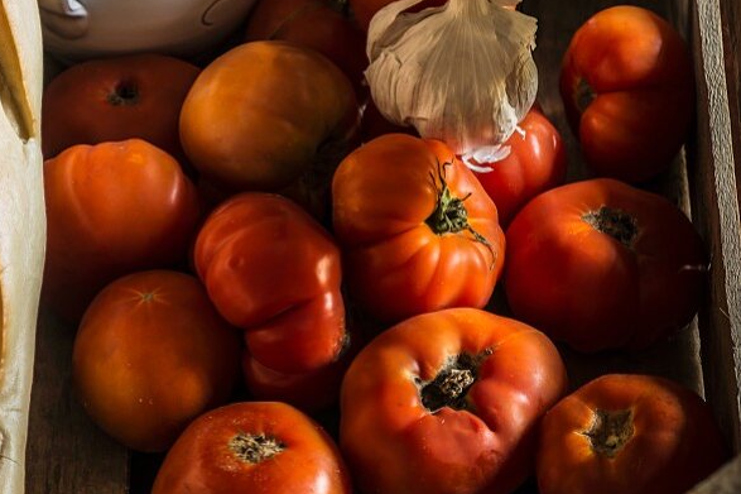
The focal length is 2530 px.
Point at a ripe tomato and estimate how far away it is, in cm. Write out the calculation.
Location: (448, 412)
Edge pixels: (362, 490), (537, 331)
Size in the image = √((537 - 362)² + (490 - 331)²) = 236 px
True size ≈ 8.3 cm
Depth = focal length · true size / size in the image = 2530 · 8.3 / 236 = 89.0 cm
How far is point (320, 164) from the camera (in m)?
0.955
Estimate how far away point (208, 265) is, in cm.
91.4
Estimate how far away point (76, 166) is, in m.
0.941
